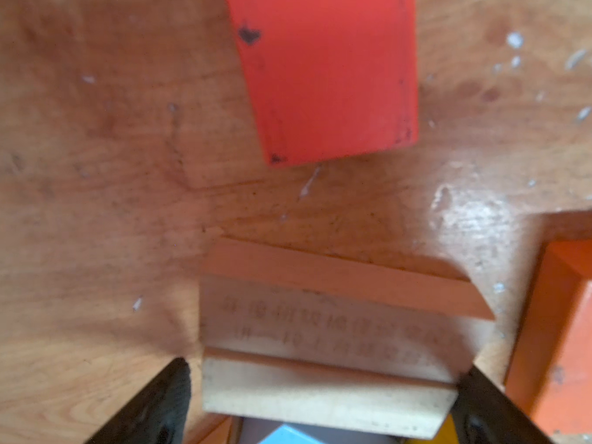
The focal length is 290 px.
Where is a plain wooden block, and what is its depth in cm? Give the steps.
Location: (286, 304)
Edges: (200, 290), (488, 337)
Size in the image = √((488 − 200)² + (337 − 290)²) = 292 px
Actual size ≈ 7.4 cm
Depth = focal length × actual size ÷ size in the image = 290 × 7.4 ÷ 292 = 7.3 cm
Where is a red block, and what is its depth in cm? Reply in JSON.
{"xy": [321, 8], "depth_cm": 4.8}
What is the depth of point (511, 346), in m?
0.097
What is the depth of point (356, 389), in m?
0.082
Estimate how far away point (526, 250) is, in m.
0.081
